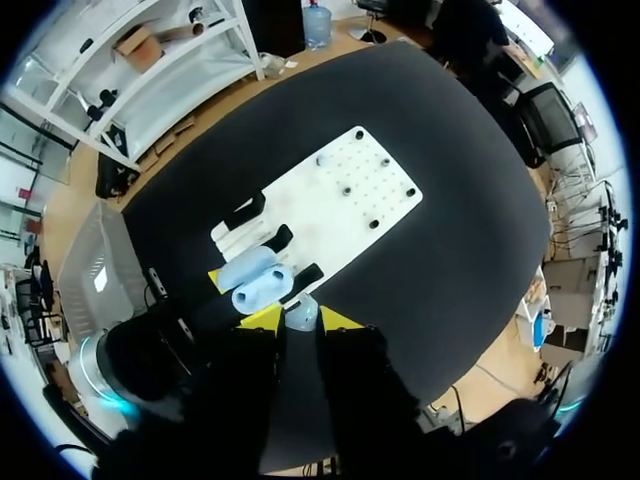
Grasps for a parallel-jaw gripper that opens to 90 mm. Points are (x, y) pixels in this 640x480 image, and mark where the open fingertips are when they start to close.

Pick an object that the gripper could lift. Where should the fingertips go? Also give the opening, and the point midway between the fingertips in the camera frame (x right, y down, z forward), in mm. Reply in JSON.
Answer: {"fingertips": [[241, 203], [256, 226]], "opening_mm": 42, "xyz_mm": [-83, -27, 292]}

